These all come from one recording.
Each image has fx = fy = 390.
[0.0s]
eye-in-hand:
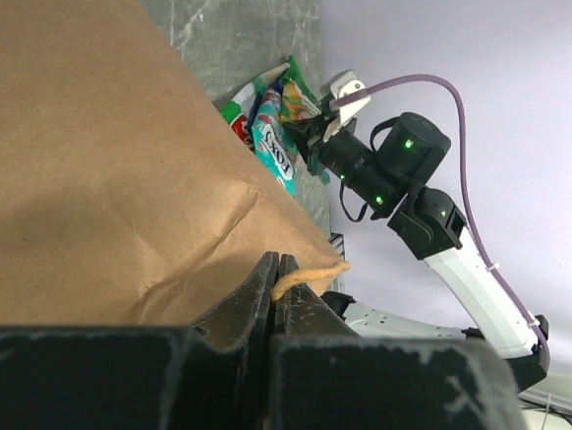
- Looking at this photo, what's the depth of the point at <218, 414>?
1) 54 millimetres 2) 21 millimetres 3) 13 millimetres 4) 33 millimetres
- 1
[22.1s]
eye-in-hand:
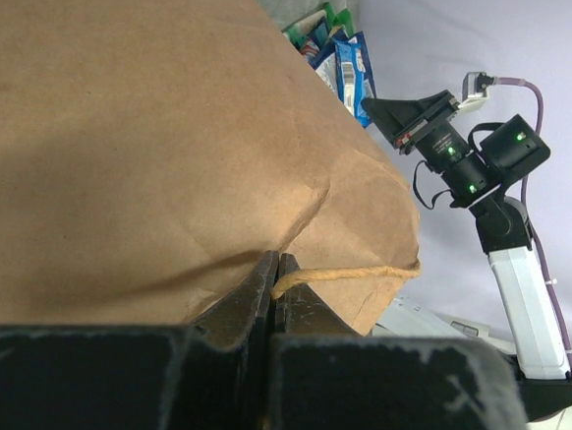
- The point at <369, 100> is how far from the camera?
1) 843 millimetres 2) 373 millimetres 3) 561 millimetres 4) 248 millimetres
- 3
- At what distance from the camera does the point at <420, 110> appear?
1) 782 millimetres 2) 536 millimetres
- 2
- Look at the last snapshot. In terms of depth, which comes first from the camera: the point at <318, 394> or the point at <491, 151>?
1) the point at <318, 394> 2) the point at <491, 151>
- 1
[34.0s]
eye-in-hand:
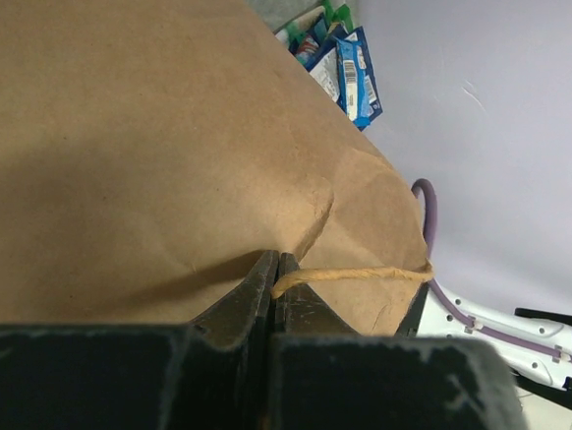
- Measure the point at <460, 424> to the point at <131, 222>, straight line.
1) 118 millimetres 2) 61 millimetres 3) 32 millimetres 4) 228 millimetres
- 1
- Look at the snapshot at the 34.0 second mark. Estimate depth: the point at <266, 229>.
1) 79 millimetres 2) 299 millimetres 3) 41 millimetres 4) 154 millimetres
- 4
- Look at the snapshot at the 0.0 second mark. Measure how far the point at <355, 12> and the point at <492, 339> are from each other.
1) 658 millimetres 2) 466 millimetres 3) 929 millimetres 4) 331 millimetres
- 1
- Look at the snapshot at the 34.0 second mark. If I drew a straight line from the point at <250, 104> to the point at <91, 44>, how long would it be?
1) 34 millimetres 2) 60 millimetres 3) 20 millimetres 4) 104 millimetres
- 2
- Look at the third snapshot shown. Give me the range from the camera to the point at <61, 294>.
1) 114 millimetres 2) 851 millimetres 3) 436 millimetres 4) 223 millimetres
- 1
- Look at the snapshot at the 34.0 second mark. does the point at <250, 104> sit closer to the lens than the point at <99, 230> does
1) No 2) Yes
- 1
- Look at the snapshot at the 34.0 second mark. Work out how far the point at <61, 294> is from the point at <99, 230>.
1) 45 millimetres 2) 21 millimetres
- 2
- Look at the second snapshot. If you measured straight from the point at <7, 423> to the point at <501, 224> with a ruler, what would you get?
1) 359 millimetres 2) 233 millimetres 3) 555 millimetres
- 3
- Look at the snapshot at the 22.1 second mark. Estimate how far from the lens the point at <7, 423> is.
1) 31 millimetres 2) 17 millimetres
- 1
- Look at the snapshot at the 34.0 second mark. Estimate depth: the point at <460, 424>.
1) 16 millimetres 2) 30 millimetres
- 2
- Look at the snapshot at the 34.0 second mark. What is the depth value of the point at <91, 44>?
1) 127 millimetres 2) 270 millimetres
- 1
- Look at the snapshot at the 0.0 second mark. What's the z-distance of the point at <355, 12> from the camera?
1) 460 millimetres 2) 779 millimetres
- 2
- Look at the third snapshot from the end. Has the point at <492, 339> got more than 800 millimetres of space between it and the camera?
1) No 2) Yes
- 1
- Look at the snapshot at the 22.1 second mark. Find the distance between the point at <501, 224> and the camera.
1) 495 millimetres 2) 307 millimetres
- 1
